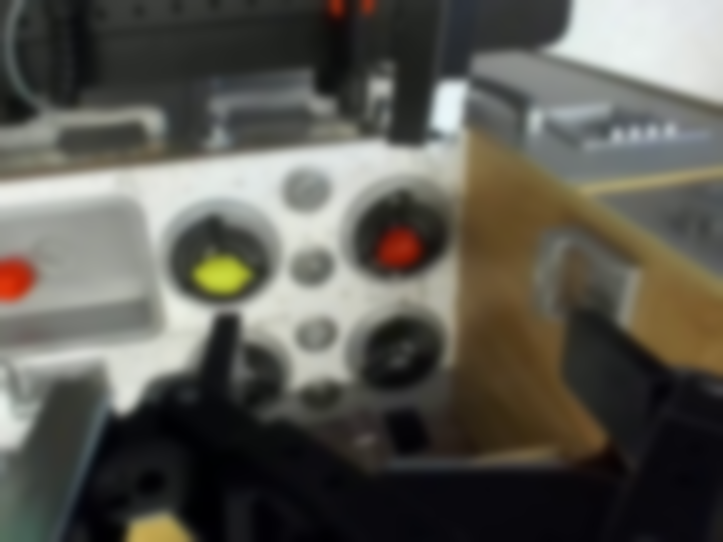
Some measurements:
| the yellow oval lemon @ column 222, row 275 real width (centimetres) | 5 |
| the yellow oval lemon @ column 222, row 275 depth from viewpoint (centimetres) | 63 |
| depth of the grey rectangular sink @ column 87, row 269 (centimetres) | 72 |
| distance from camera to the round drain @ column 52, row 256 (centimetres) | 71 |
